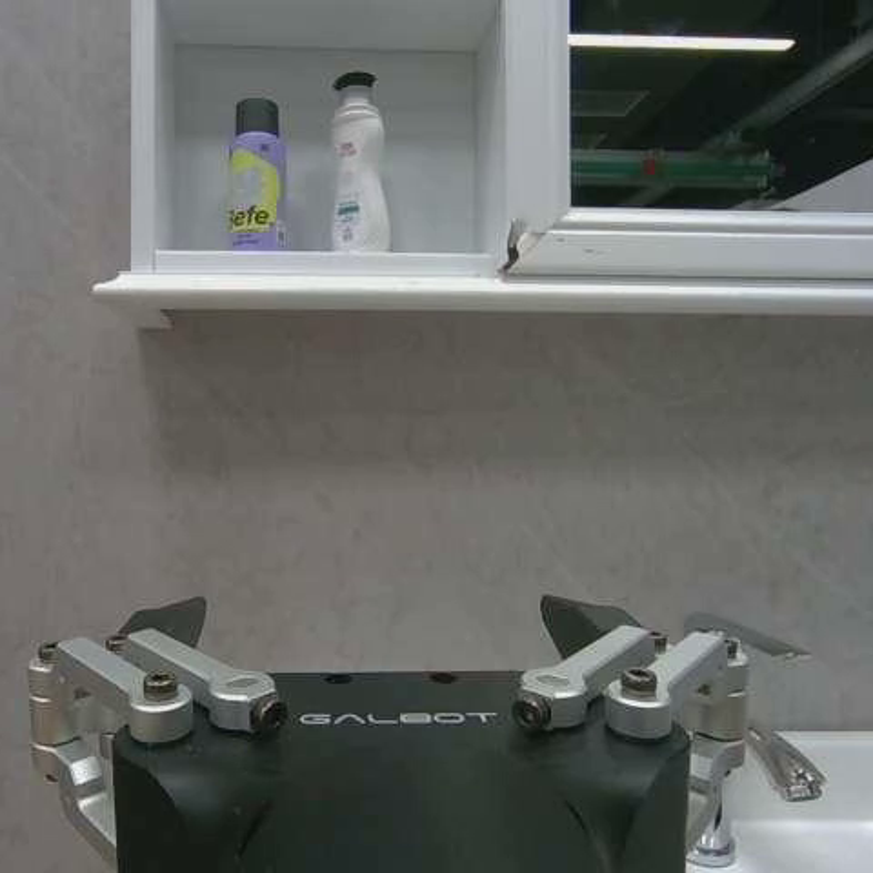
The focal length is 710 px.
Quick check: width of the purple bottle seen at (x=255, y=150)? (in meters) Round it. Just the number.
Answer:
0.04
